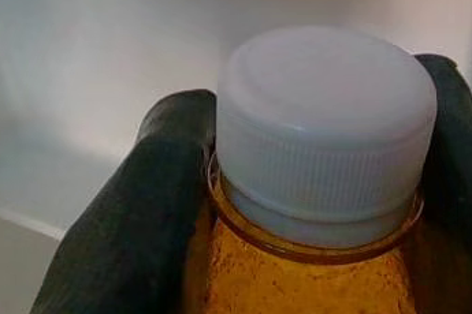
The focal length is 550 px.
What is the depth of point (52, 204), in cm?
30.9
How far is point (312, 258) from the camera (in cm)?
6.9
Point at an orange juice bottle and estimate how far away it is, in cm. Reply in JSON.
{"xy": [326, 115], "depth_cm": 6.3}
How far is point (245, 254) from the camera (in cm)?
7.2
